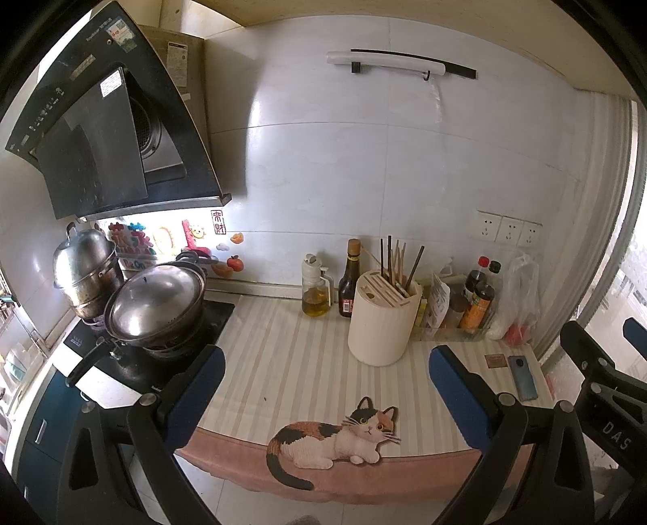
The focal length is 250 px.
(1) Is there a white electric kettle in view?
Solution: No.
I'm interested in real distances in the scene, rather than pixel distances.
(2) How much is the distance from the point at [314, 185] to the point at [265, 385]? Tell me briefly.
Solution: Somewhere around 48.9 cm.
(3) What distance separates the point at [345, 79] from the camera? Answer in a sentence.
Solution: I'd estimate 40.7 cm.
